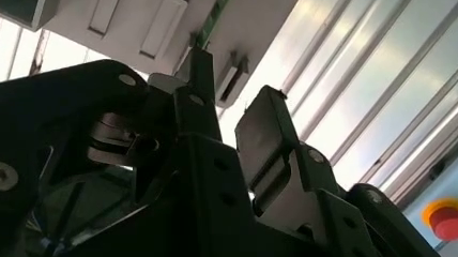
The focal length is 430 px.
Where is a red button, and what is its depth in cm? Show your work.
Pixel: (448, 222)
Edge pixels: (442, 208), (457, 239)
Apparent size = √((457 - 442)² + (239 - 208)²) = 34 px
True size ≈ 3.0 cm
Depth = focal length · true size / apparent size = 430 · 3.0 / 34 = 37.9 cm
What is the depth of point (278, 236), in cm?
9.0
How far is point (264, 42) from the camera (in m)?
0.333
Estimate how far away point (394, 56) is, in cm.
34.1
